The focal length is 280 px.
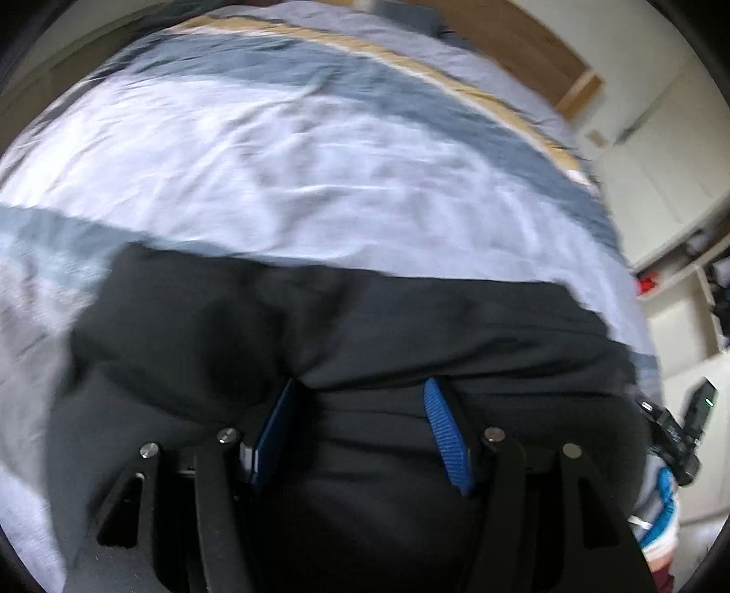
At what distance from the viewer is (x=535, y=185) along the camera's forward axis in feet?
1.50

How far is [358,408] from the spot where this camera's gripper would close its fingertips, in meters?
0.01

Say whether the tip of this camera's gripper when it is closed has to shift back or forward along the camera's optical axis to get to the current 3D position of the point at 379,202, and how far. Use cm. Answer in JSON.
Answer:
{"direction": "forward", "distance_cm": 13.4}

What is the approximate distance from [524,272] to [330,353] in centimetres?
29.2

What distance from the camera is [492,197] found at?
0.35 meters

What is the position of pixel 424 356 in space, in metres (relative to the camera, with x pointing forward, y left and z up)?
(0.129, -0.030, -0.023)

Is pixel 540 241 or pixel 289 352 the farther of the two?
pixel 540 241

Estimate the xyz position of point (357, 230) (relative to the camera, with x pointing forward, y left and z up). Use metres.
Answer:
(0.241, 0.005, 0.068)

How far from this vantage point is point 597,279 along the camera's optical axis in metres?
0.41

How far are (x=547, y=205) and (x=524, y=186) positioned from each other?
6.9 cm

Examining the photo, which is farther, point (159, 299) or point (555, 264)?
point (555, 264)

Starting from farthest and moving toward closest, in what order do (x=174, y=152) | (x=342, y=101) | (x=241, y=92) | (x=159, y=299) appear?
1. (x=342, y=101)
2. (x=241, y=92)
3. (x=174, y=152)
4. (x=159, y=299)

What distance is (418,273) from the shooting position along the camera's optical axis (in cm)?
24.6

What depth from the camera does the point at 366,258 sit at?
233 millimetres

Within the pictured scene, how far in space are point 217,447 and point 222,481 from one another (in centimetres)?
1.4

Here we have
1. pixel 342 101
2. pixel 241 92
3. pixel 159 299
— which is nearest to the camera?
pixel 159 299

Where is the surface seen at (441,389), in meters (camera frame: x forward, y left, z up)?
(0.104, -0.031, -0.032)

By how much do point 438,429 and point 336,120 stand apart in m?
0.36

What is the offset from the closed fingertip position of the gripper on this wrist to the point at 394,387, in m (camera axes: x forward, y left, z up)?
(0.000, -0.016, -0.004)

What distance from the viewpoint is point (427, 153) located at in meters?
0.34

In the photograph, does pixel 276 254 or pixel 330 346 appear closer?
pixel 330 346

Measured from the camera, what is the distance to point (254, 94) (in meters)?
0.28

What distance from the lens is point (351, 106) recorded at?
331mm

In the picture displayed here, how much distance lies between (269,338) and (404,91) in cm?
54.6

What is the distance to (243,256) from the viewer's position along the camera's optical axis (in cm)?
19.6

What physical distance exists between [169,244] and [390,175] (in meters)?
0.23

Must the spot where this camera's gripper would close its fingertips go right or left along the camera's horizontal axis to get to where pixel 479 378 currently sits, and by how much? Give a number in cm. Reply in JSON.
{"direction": "right", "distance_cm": 6.1}
